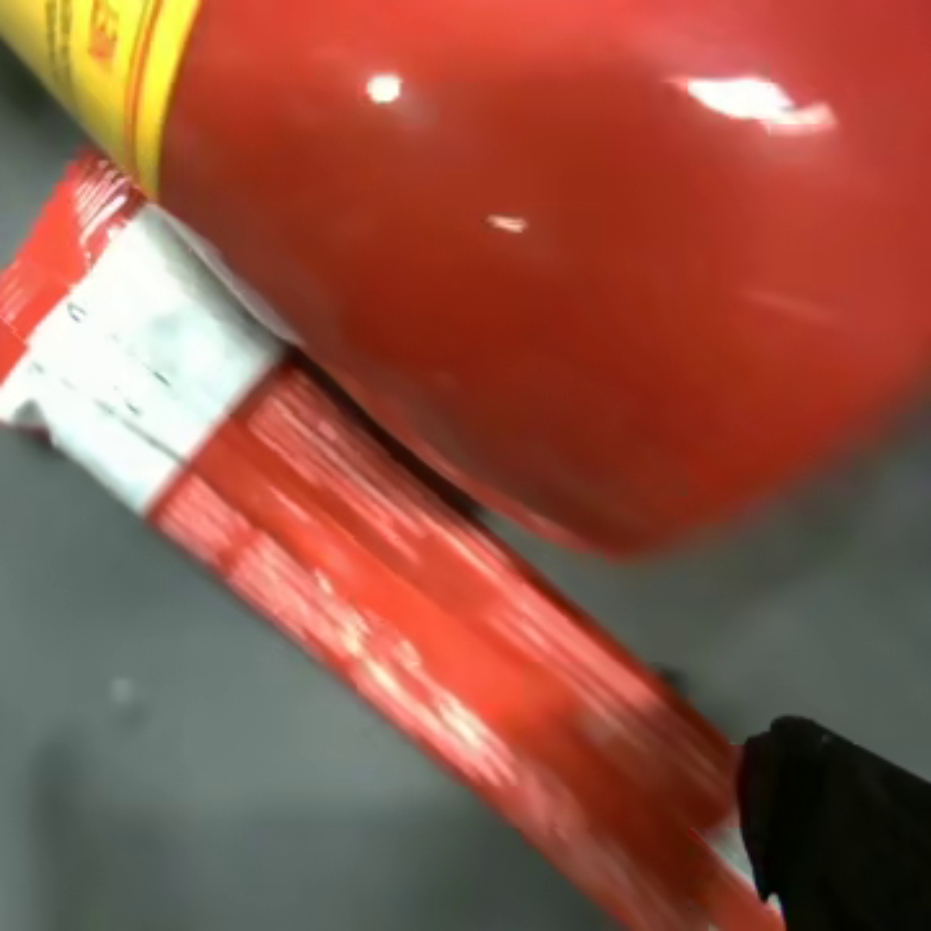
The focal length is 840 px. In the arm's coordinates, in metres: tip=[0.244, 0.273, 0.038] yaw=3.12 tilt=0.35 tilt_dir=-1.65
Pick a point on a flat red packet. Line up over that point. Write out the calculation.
Flat red packet: pixel (358, 570)
Spot straight below the gripper: (348, 695)
Error right in the image ≈ 0.002 m
Error up in the image ≈ 0.020 m
Image right, in the arm's axes = (cos(yaw), sin(yaw)) = (cos(3.12), sin(3.12)) = (-1.000, 0.022)
Image up, in the arm's axes = (-sin(yaw), cos(yaw)) = (-0.022, -1.000)
Move = error right × image right + error up × image up = 0.002 × (-1.000, 0.022) + 0.020 × (-0.022, -1.000) = (-0.002, -0.020) m
Goal = tip + move = (0.244, 0.273) + (-0.002, -0.020) = (0.242, 0.253) m
Length of the move = √((-0.002)² + (-0.020)²) = 0.02010 m
Lined up before the move (within 0.02 m)? 0.02010 ≥ 0.02, so no
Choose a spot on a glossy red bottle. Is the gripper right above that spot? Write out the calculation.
Glossy red bottle: pixel (616, 234)
Spot straight below the gripper: (348, 695)
Error right in the image ≈ 0.016 m
Error up in the image ≈ 0.052 m
Image right, in the arm's axes = (cos(yaw), sin(yaw)) = (cos(3.12), sin(3.12)) = (-1.000, 0.022)
Image up, in the arm's axes = (-sin(yaw), cos(yaw)) = (-0.022, -1.000)
Move = error right × image right + error up × image up = 0.016 × (-1.000, 0.022) + 0.052 × (-0.022, -1.000) = (-0.017, -0.052) m
Goal = tip + move = (0.244, 0.273) + (-0.017, -0.052) = (0.227, 0.221) m
Length of the move = √((-0.017)² + (-0.052)²) = 0.055 m
Lined up (within 0.02 m)? 0.055 ≥ 0.02, so no
